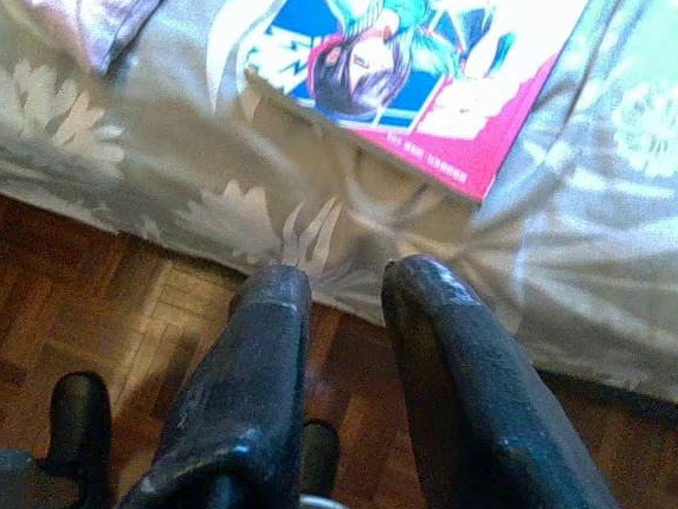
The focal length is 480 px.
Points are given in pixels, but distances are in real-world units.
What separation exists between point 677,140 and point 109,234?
69.3cm

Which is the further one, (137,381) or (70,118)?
(137,381)

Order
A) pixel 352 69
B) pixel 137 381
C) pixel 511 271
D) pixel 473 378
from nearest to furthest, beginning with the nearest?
pixel 473 378
pixel 352 69
pixel 511 271
pixel 137 381

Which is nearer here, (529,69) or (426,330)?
(426,330)

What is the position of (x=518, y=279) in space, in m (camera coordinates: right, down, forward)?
(0.123, 0.018, 0.326)

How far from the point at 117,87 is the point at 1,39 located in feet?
0.246

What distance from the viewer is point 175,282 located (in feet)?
2.289

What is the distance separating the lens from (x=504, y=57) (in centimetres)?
27.6

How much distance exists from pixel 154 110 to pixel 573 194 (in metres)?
0.265

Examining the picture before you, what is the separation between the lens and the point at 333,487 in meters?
0.665

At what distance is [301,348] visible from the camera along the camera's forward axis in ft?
0.226

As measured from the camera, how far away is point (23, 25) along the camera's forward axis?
0.280 meters

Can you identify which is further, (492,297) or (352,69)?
(492,297)

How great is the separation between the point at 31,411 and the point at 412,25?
741 mm

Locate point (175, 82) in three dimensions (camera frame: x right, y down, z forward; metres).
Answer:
(-0.099, -0.104, 0.282)

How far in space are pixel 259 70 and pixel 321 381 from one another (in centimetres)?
51.0

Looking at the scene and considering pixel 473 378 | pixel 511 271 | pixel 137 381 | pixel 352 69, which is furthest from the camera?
pixel 137 381

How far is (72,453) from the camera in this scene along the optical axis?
23.82 inches

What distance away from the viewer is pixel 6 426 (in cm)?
68.5

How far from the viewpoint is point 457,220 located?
302 millimetres

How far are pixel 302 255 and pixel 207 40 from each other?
0.165 m

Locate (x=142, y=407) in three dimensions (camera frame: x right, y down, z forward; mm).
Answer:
(-286, 222, 681)

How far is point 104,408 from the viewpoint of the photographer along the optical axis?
0.649 meters
